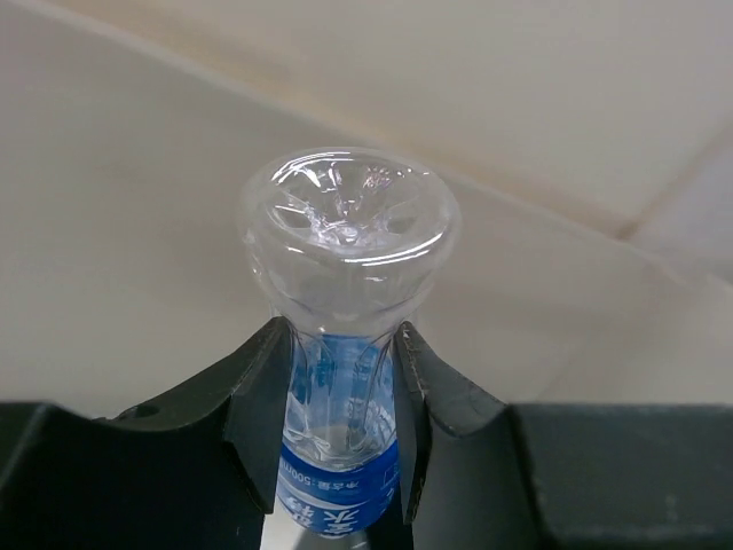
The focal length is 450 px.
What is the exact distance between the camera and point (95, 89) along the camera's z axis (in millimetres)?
415

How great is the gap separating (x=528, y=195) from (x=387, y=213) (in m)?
0.577

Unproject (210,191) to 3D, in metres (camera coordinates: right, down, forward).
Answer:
(-0.168, -0.100, 0.512)

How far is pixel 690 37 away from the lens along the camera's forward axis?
0.593m

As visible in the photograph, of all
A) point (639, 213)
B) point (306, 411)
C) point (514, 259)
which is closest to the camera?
point (306, 411)

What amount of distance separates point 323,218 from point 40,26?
37.8 centimetres

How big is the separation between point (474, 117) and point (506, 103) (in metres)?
0.046

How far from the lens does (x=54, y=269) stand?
511 millimetres

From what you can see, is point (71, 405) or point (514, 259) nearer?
point (71, 405)

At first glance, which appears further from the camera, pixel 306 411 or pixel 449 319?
pixel 449 319

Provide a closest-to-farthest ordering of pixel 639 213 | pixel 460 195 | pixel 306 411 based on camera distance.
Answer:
pixel 306 411 < pixel 460 195 < pixel 639 213

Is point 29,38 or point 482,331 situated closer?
point 29,38

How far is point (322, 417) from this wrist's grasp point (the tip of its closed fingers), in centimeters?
3.7

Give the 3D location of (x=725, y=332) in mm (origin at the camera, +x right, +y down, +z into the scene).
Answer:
(631, 92, 763)

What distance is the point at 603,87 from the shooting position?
60.4cm

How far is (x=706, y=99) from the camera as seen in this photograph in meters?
0.667

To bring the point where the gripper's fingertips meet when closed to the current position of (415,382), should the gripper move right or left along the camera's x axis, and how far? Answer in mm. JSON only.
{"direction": "right", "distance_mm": 17}

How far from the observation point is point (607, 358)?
3.032 feet

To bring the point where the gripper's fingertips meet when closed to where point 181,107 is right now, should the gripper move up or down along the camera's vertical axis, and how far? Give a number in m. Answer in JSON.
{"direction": "up", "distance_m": 0.188}

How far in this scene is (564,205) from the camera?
0.724 metres

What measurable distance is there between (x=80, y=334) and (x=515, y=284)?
66.3 centimetres

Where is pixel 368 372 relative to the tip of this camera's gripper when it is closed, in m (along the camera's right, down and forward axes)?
(0.009, 0.018, 0.016)

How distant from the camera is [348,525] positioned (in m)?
0.182

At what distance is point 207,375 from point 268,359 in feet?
0.053

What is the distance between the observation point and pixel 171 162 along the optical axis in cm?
47.7

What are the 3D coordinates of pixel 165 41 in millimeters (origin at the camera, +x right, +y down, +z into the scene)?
(-186, -229, 430)

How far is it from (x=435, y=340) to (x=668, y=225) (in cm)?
48.6
